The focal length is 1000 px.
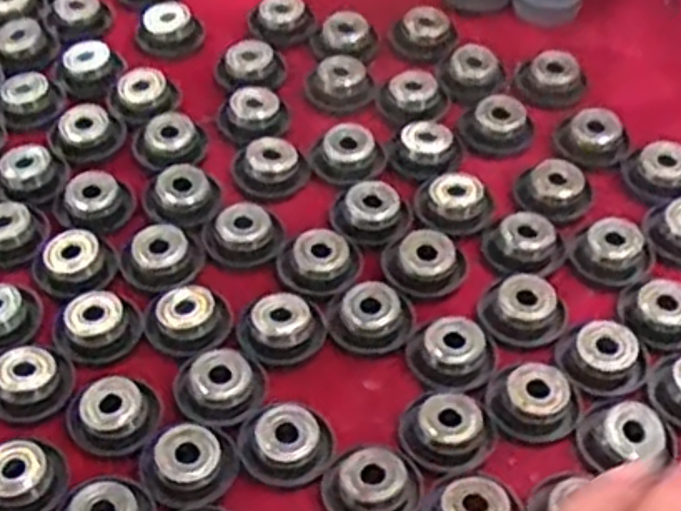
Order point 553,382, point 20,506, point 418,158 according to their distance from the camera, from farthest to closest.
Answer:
point 418,158 → point 553,382 → point 20,506

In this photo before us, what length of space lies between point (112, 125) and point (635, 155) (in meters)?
0.23

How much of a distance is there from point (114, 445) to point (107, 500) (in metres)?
0.03

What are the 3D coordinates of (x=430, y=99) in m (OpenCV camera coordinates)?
(0.040, -0.069, 0.462)

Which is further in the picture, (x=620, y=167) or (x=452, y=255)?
(x=620, y=167)

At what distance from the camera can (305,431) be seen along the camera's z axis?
0.34 m

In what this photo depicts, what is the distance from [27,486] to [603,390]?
205 millimetres

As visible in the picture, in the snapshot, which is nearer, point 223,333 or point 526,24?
point 223,333

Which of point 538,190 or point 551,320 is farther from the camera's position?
point 538,190

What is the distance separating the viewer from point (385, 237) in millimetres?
410

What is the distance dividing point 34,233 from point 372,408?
0.15m

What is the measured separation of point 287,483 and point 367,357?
0.06m

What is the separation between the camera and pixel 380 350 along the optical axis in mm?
374

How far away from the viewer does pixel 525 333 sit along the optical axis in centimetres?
38.0

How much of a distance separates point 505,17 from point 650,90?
0.268 feet

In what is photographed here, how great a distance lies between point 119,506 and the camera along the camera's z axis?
0.32 meters

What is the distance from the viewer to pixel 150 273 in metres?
0.39

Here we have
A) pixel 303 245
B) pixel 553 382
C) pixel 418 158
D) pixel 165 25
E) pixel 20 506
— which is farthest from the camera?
pixel 165 25

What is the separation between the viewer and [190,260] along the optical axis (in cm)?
39.1

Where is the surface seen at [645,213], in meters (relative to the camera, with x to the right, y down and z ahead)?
(0.127, -0.016, 0.429)

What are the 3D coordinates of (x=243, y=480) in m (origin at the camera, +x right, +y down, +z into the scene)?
(-0.033, 0.076, 0.330)

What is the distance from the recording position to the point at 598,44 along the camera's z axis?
0.50 m

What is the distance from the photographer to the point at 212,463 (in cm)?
32.8
